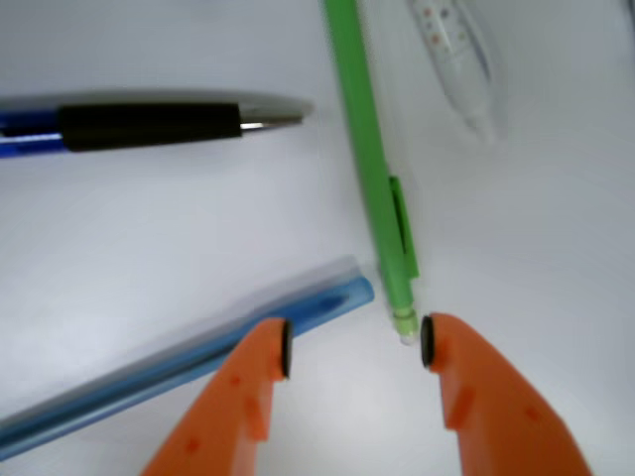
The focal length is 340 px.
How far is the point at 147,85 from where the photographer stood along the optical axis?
8.3 centimetres

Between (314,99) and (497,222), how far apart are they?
0.248ft

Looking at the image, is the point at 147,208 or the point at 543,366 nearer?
the point at 147,208

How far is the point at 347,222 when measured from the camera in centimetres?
10.5

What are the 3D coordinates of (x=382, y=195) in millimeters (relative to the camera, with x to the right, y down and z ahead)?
(16, -14, 99)

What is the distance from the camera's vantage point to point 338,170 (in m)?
0.100

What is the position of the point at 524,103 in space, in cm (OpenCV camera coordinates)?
(6.4, -4.6, 11.1)

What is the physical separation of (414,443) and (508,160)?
115mm

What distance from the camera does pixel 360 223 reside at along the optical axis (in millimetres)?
106

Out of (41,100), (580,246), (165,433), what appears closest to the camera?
(41,100)

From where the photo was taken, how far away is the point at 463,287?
12.3cm

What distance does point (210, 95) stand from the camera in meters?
0.087

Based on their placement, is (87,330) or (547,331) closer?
(87,330)

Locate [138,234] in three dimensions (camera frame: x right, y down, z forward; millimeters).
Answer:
(-51, -3, 91)

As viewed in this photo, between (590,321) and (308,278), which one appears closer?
(308,278)

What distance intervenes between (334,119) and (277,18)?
0.028 metres

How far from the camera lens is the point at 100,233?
89 mm

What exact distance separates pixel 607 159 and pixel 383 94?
0.092 meters

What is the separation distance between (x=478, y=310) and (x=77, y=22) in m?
0.147

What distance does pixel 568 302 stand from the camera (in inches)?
5.44

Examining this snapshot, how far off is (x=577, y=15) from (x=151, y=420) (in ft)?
0.622

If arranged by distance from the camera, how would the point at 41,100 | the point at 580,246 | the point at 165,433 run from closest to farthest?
the point at 41,100 < the point at 165,433 < the point at 580,246

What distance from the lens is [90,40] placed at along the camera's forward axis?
3.07 inches
